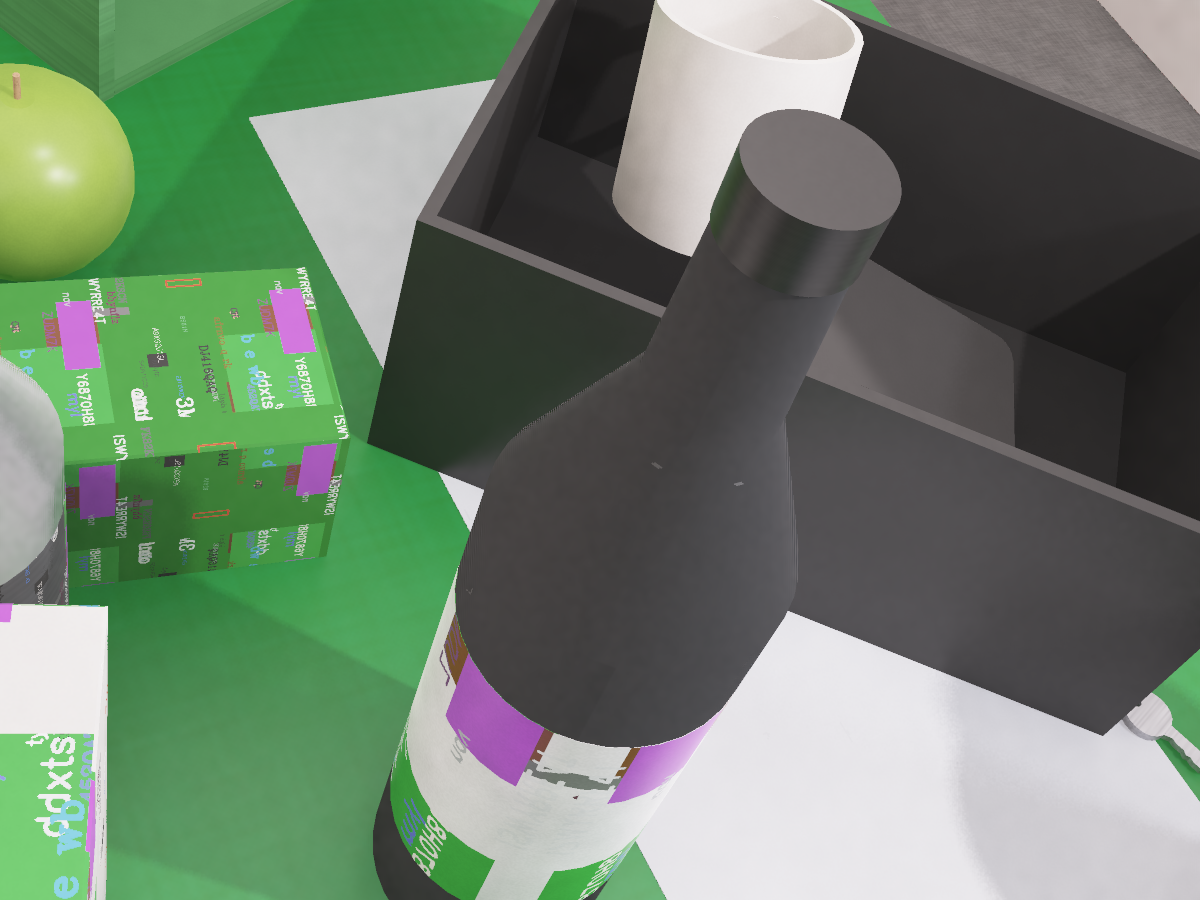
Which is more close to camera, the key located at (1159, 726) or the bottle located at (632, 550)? bottle
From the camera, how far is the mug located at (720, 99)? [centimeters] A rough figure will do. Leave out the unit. 52
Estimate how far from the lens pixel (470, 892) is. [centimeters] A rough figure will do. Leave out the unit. 44
